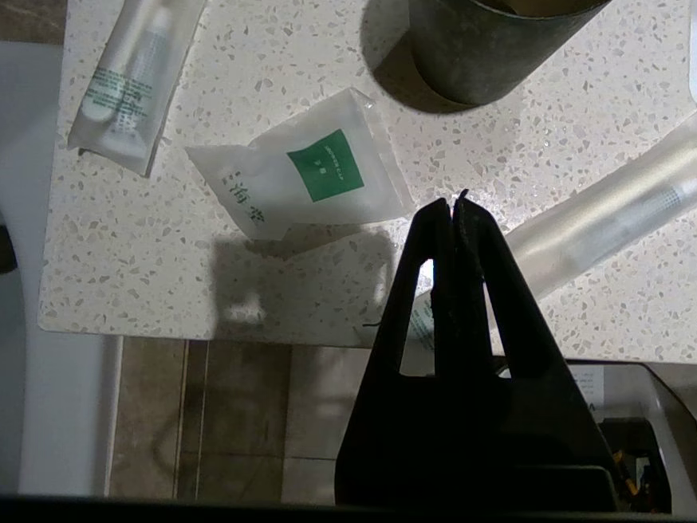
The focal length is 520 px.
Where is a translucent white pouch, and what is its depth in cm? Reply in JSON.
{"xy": [314, 174], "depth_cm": 22.3}
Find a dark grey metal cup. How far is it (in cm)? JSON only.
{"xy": [474, 39], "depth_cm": 16.9}
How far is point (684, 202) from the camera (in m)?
0.253
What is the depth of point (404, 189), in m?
0.253
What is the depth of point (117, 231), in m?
0.249
